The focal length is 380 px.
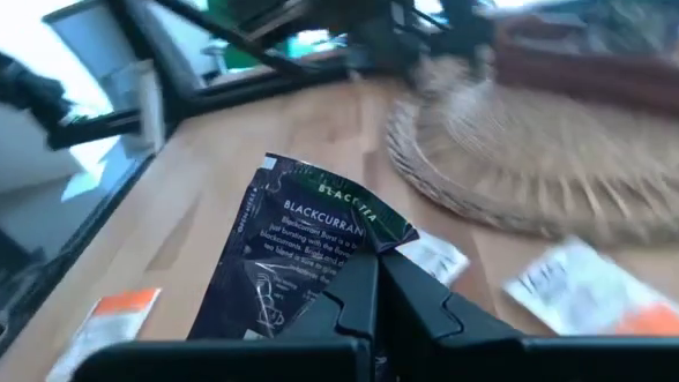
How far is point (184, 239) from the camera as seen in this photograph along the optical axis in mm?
379

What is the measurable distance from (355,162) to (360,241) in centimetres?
30.2

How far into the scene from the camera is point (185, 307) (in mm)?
305

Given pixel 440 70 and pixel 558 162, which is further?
pixel 440 70

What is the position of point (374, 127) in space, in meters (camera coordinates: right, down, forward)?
(0.042, -0.076, 0.452)

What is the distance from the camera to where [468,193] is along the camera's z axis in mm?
311

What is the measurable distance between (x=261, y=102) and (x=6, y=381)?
1.520 feet

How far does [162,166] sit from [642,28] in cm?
57.0

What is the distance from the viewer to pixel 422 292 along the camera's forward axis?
0.074 meters

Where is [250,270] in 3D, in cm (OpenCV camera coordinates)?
(-2.7, 2.4, 11.5)

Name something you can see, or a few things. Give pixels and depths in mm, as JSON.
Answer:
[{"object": "dark sachet", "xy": [304, 259], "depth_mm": 112}]

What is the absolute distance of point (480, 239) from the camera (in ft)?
0.911

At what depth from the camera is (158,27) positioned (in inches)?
23.74

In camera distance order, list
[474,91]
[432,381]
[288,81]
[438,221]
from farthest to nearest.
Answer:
[288,81]
[474,91]
[438,221]
[432,381]

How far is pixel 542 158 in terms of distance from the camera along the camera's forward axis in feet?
1.048

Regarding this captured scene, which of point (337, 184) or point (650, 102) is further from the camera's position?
point (650, 102)

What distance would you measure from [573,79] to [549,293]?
0.246 m

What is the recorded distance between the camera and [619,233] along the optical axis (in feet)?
0.793
